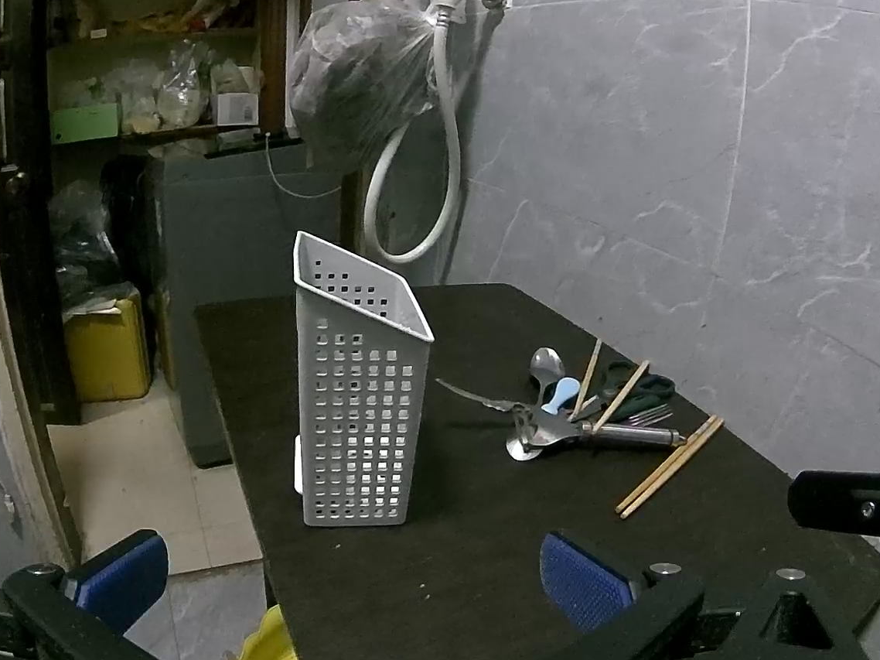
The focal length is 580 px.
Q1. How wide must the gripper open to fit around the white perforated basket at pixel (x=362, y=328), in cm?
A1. 7.3 cm, roughly.

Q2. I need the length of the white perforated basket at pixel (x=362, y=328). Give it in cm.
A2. Roughly 18.9 cm.

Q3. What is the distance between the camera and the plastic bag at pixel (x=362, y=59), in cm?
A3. It's about 70.3 cm away.

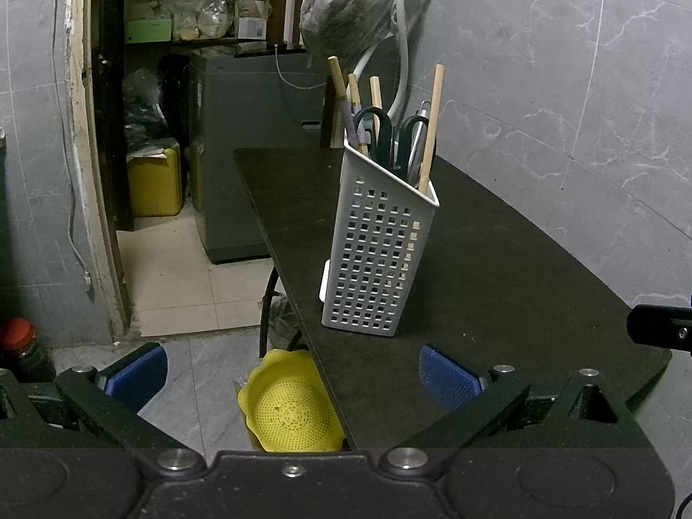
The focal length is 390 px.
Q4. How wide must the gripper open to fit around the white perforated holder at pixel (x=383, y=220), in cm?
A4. 7.3 cm, roughly.

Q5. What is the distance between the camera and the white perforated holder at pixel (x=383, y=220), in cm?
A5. It's about 29.5 cm away.

